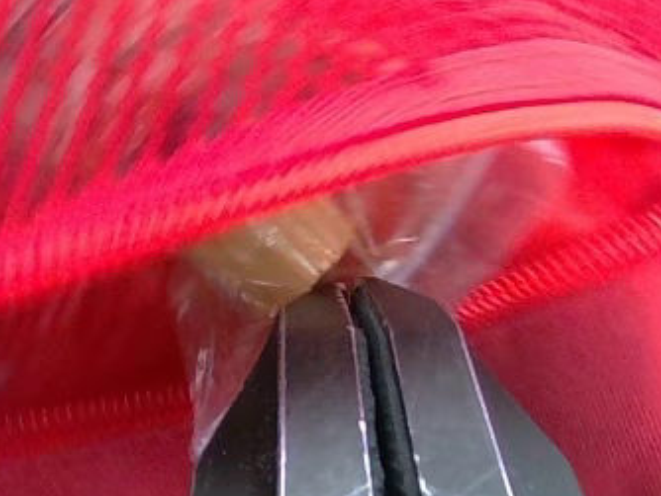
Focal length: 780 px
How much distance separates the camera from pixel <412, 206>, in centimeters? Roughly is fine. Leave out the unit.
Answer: 9
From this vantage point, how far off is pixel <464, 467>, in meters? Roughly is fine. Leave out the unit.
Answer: 0.06
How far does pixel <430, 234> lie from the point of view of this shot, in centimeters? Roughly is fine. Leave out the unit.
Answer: 10
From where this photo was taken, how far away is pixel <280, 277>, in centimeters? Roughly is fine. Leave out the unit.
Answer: 9
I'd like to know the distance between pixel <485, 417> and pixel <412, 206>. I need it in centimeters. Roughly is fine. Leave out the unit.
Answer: 3
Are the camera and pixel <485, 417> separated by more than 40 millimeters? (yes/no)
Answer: yes
